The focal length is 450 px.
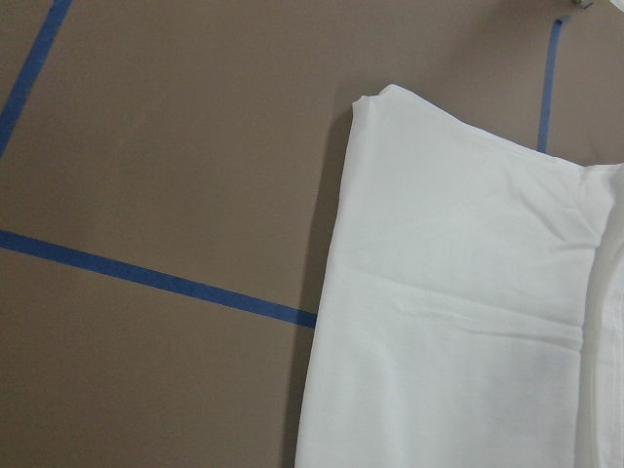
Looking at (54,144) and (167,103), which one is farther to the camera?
(167,103)

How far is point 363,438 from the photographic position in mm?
302

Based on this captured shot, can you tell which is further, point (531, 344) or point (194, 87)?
point (531, 344)

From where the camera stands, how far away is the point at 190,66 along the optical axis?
0.319 meters

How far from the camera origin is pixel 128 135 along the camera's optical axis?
0.973 ft

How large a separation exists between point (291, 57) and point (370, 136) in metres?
0.085

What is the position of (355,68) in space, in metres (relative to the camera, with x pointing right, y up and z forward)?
(0.034, 0.134, 0.361)

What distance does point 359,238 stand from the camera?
0.329 m

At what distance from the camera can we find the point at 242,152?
12.54 inches

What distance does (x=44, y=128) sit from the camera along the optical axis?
282 millimetres

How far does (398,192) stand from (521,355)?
161mm

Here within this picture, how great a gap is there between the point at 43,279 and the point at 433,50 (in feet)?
1.125

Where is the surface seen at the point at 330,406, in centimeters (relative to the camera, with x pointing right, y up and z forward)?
(1.2, -11.1, 29.7)

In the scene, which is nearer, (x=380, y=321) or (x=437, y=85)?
(x=380, y=321)

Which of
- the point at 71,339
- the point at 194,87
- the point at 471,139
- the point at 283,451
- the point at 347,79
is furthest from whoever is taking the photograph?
the point at 471,139

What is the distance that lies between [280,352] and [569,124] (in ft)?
1.115

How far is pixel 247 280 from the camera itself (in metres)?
0.303

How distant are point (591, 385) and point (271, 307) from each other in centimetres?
27.7

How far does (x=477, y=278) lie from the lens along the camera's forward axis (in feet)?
1.177

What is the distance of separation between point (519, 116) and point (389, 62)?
0.130 m

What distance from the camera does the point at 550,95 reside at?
42.0cm

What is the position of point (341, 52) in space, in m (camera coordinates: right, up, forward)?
(0.023, 0.146, 0.360)

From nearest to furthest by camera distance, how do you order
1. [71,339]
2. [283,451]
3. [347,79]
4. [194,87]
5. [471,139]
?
[71,339] < [283,451] < [194,87] < [347,79] < [471,139]
